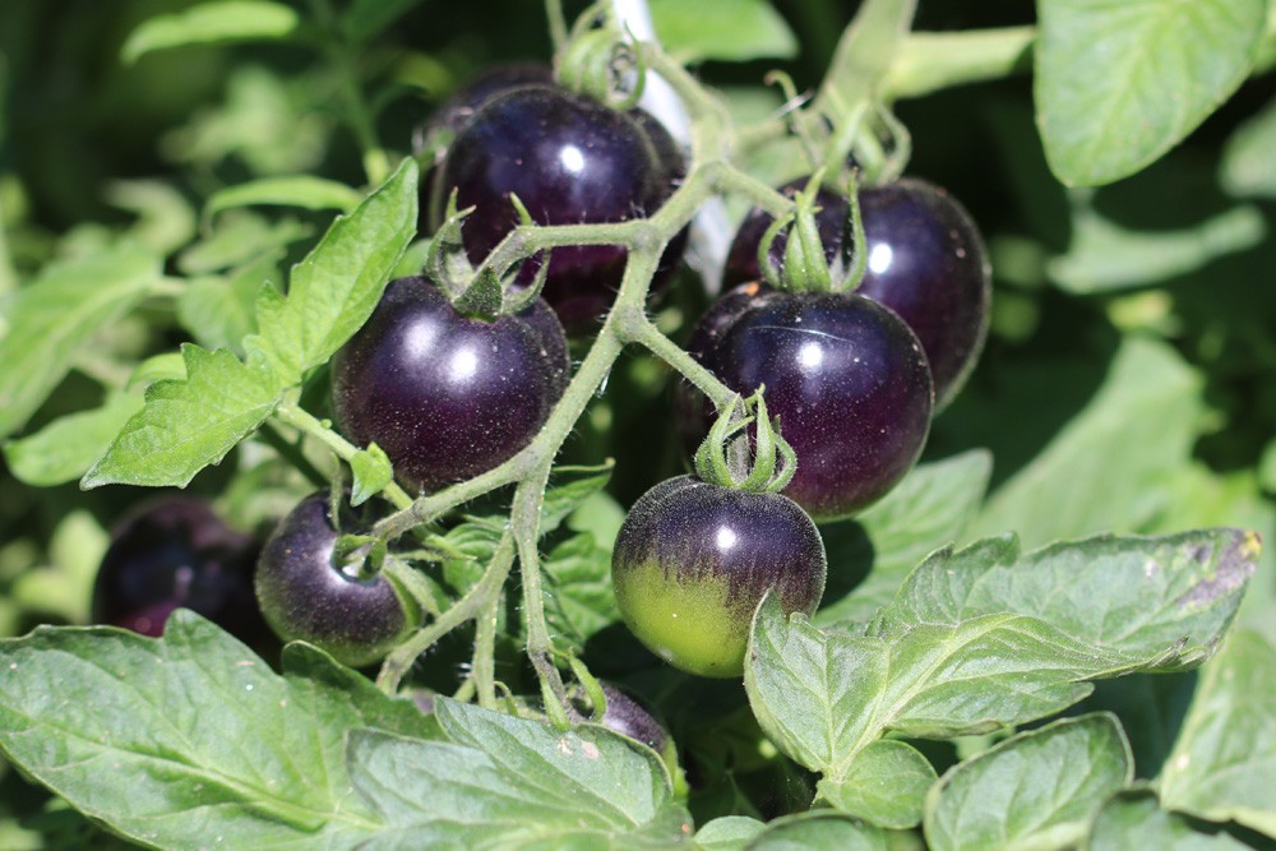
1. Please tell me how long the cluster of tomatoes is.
About 5.5 in.
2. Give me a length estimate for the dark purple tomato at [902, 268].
About 1.7 in.
